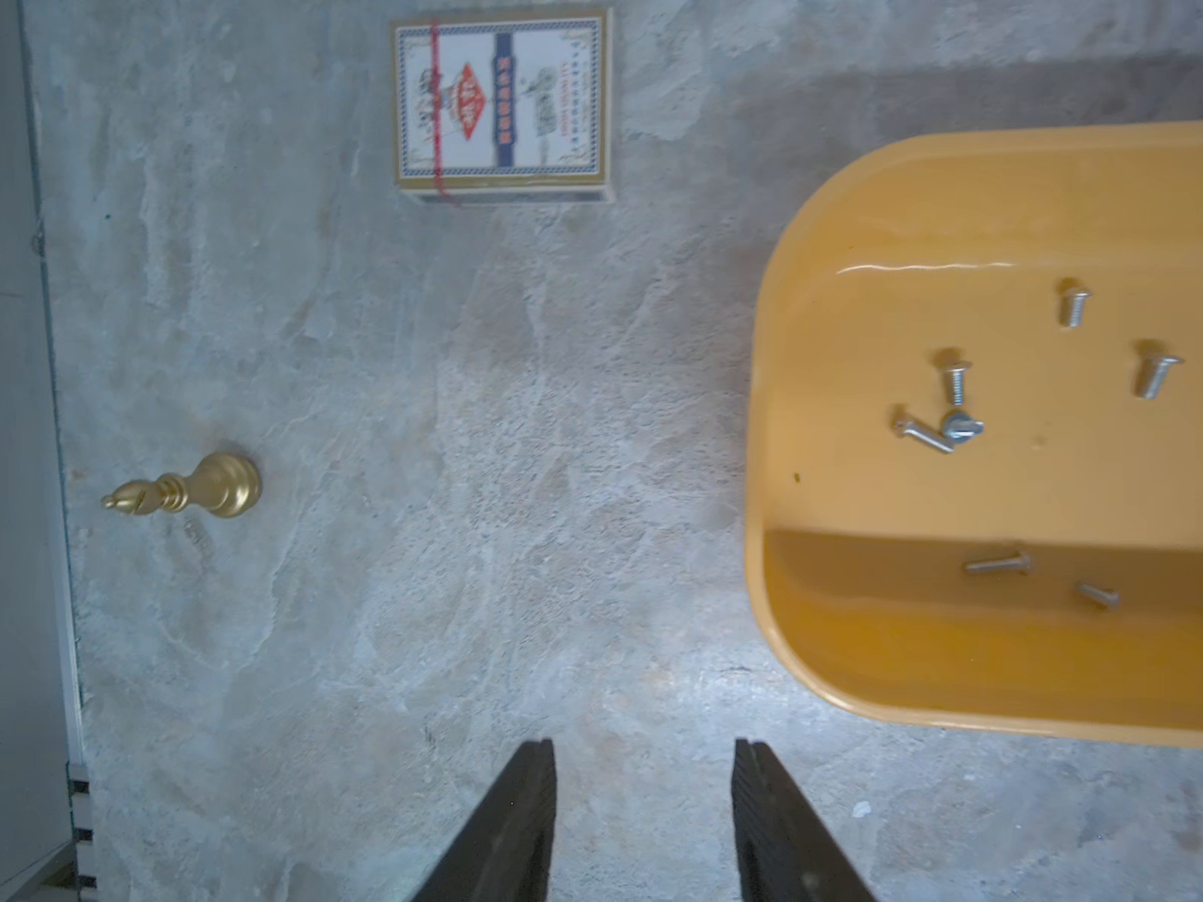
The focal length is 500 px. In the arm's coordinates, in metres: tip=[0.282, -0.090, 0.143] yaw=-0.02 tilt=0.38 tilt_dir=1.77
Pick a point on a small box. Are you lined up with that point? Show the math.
Small box: pixel (503, 80)
Going straight down, the gripper lands at: (673, 562)
Gap right in the picture ~ -0.065 m
Gap up in the picture ~ 0.181 m
Picture right, in the arm's axes = (cos(yaw), sin(yaw)) = (cos(-0.02), sin(-0.02)) = (1.000, -0.020)
Picture up, in the arm's axes = (-sin(yaw), cos(yaw)) = (0.020, 1.000)
Move = gap right * picture right + gap up * picture up = -0.065 * (1.000, -0.020) + 0.181 * (0.020, 1.000) = (-0.061, 0.182) m
Goal = tip + move = (0.282, -0.090) + (-0.061, 0.182) = (0.221, 0.092) m
Length of the move = sqrt((-0.061)**2 + 0.182**2) = 0.192 m
Lined up (within 0.02 m)? 0.192 >= 0.02, so no
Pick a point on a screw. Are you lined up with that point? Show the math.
Screw: pixel (1019, 561)
Going straight down, the gripper lands at: (673, 562)
Gap right in the picture ~ 0.142 m
Gap up in the picture ~ 0.006 m
Picture right, in the arm's axes = (cos(yaw), sin(yaw)) = (cos(-0.02), sin(-0.02)) = (1.000, -0.020)
Picture up, in the arm's axes = (-sin(yaw), cos(yaw)) = (0.020, 1.000)
Move = gap right * picture right + gap up * picture up = 0.142 * (1.000, -0.020) + 0.006 * (0.020, 1.000) = (0.142, 0.003) m
Goal = tip + move = (0.282, -0.090) + (0.142, 0.003) = (0.424, -0.087) m
Length of the move = sqrt(0.142**2 + 0.003**2) = 0.142 m
Lined up (within 0.02 m)? 0.142 >= 0.02, so no
